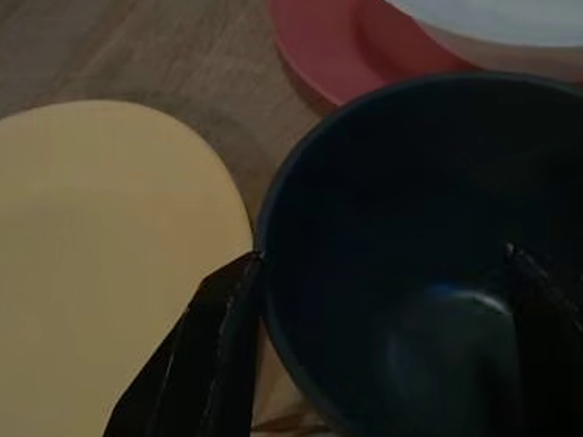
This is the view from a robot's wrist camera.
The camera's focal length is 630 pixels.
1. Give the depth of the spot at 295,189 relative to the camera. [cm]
roughly 12.6 centimeters
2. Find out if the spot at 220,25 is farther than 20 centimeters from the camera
yes
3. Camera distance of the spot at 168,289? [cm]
roughly 21.0 centimeters
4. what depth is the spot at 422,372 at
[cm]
roughly 14.5 centimeters
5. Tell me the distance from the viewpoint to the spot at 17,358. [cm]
roughly 22.3 centimeters
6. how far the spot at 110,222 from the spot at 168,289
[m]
roughly 0.042 meters
